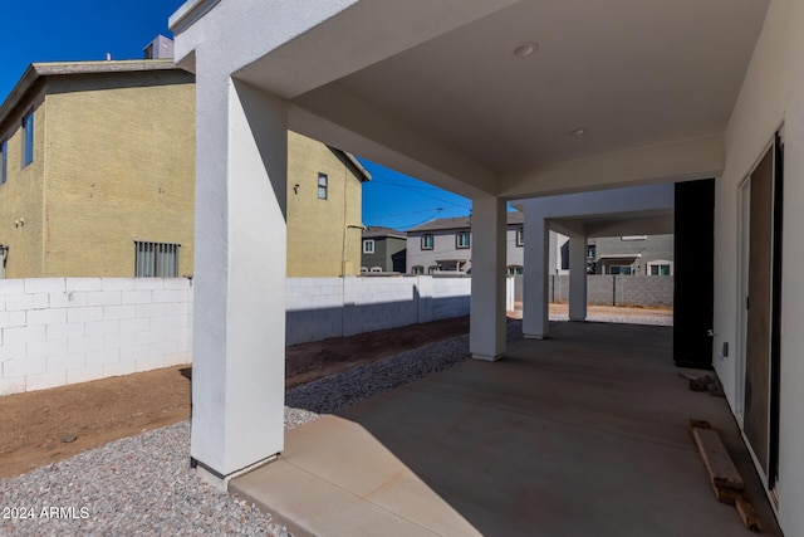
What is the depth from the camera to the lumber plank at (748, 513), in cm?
195.0
